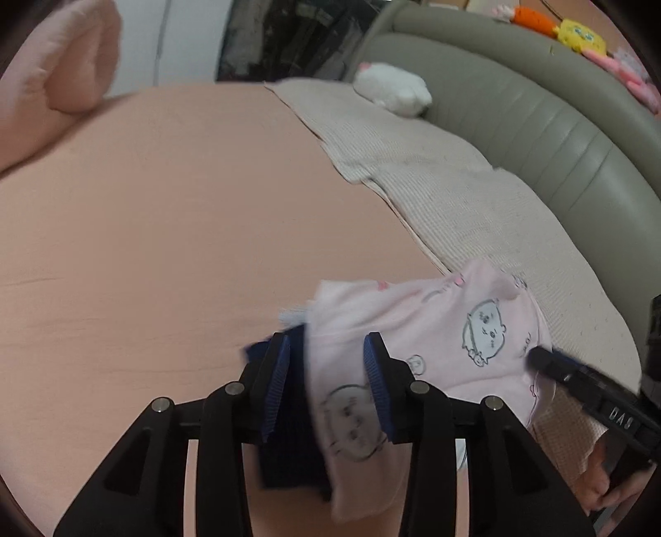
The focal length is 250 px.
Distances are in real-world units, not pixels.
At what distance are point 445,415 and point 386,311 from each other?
81 mm

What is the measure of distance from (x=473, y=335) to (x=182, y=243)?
0.249 metres

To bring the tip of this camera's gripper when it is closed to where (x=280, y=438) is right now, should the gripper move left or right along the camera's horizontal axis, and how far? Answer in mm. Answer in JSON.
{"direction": "left", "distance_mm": 24}

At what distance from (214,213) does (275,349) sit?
0.202 meters

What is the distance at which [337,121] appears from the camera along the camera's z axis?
48.3 centimetres

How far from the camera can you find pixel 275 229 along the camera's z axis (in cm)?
26.0

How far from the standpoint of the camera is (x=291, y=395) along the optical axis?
125 mm

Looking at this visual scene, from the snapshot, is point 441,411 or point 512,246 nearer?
point 441,411

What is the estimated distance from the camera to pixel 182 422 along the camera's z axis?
6.3 cm

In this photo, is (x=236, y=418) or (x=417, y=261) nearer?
(x=236, y=418)

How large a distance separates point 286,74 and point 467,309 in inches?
72.55

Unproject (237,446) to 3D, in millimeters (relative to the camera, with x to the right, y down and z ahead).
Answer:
(-24, 46, 55)

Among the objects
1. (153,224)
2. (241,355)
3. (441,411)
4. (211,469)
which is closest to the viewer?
(211,469)

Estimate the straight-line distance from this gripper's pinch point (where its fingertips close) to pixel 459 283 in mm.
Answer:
95

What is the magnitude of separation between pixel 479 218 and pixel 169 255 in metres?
0.402

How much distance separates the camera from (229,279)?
0.679 feet

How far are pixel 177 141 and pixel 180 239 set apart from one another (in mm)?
247

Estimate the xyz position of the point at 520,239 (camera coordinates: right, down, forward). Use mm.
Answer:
(304, -55, 314)

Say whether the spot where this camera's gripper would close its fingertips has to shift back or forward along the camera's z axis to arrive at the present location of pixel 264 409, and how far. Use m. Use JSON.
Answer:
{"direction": "back", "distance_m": 0.060}

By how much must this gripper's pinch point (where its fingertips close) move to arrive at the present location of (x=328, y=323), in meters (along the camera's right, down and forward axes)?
(0.001, -0.009, 0.006)

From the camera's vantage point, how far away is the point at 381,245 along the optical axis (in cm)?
29.4

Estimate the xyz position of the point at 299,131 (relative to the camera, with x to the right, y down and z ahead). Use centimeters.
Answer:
(-5.5, -29.1, 46.0)

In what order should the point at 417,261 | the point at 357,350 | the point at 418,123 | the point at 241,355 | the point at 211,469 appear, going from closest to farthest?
the point at 211,469
the point at 357,350
the point at 241,355
the point at 417,261
the point at 418,123

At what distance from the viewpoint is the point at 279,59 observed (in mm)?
1202

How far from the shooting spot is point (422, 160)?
16.33 inches

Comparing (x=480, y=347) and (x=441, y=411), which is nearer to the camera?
(x=441, y=411)

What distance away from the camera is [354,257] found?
0.268 meters
